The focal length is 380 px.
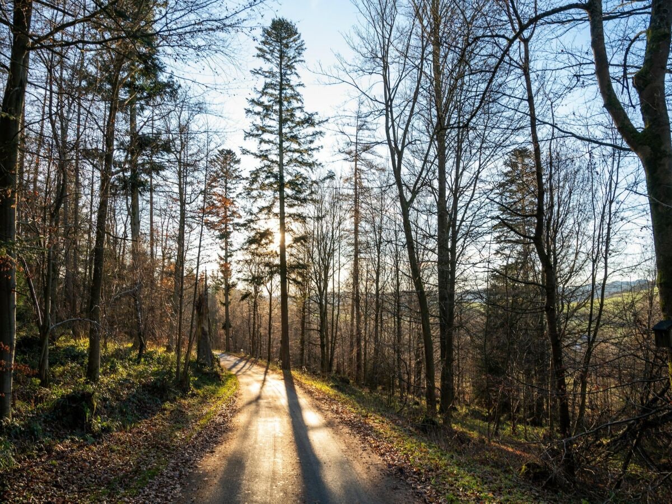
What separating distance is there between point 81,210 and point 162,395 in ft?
33.9

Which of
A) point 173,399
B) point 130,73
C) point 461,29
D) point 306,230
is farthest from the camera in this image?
point 306,230

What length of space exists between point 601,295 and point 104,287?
17.1 m

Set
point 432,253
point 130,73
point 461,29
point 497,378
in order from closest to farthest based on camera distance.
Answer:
1. point 461,29
2. point 497,378
3. point 130,73
4. point 432,253

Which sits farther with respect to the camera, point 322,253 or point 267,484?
point 322,253

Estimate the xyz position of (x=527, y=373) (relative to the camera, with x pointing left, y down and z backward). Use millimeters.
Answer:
(-4408, 2808, -8656)

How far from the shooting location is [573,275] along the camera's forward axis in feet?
43.3

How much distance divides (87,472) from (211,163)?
32.7ft

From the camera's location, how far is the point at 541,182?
7617 millimetres

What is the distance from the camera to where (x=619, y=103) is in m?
4.64

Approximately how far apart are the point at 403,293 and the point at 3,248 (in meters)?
10.3

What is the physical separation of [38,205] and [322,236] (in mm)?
18857

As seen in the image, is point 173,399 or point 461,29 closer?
point 461,29

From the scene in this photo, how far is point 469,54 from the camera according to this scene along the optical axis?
550cm

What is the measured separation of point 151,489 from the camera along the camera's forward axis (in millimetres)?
5645

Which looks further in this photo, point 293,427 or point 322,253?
point 322,253

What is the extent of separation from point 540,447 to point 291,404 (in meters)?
8.09

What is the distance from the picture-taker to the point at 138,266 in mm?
14367

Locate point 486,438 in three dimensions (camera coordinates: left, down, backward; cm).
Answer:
(-421, 521, -1048)

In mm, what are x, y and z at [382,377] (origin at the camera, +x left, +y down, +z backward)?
(-2789, 7590, -22672)

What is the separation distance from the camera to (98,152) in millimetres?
7355

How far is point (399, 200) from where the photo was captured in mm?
11812

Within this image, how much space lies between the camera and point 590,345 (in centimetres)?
854
